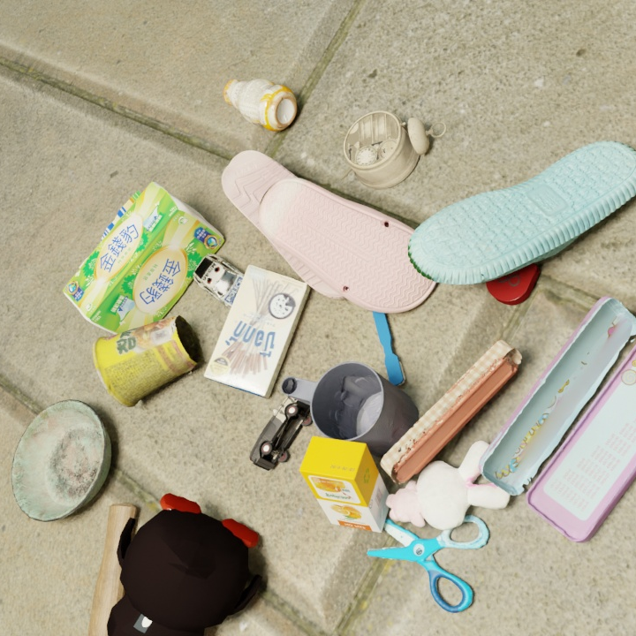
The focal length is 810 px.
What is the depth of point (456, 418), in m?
0.810
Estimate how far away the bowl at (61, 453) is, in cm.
105.8
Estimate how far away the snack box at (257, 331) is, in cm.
99.2
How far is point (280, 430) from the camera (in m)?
0.918
